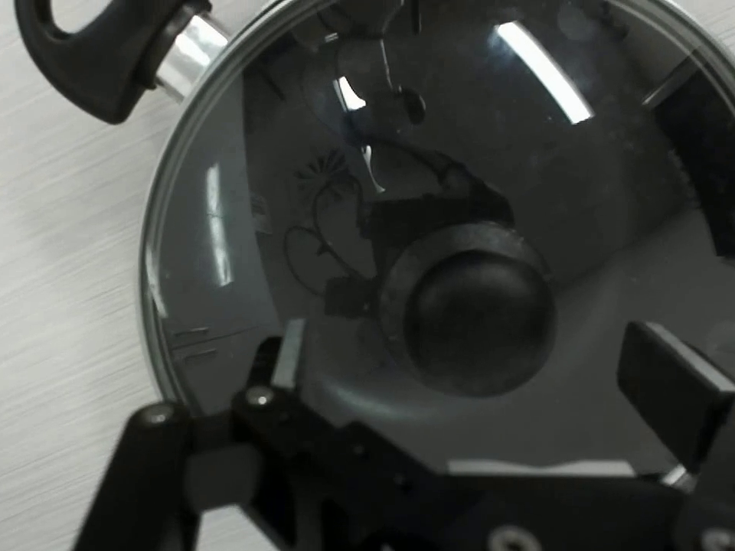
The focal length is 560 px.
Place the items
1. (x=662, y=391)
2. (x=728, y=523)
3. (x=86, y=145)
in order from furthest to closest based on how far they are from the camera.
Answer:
(x=86, y=145)
(x=662, y=391)
(x=728, y=523)

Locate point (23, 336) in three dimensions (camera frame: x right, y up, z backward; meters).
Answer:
(-0.213, -0.038, -0.345)

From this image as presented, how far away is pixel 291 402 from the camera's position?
115 mm

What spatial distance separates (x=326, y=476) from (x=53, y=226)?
30.4 centimetres

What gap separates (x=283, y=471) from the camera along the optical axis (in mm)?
103

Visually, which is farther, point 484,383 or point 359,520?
point 484,383

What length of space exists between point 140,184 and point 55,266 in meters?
0.074

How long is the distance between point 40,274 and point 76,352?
0.052 meters

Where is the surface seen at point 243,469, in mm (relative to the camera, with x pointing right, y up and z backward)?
(-25, -40, -115)

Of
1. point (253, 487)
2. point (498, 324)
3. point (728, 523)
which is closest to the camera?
point (728, 523)

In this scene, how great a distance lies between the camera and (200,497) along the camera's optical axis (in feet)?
0.368

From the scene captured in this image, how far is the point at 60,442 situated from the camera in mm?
361

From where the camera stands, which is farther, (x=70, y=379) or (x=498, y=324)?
(x=70, y=379)

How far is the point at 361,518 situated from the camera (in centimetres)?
8.4

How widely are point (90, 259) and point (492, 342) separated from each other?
26.3cm

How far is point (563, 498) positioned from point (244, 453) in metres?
0.060

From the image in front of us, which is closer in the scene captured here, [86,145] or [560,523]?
[560,523]

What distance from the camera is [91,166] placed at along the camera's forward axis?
32.0 centimetres

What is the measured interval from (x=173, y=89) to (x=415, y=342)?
138 millimetres

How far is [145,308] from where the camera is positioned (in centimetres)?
21.9

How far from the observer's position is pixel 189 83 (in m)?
0.215

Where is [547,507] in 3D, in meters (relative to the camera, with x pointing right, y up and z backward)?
(0.029, -0.037, -0.090)

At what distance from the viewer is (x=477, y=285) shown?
165mm
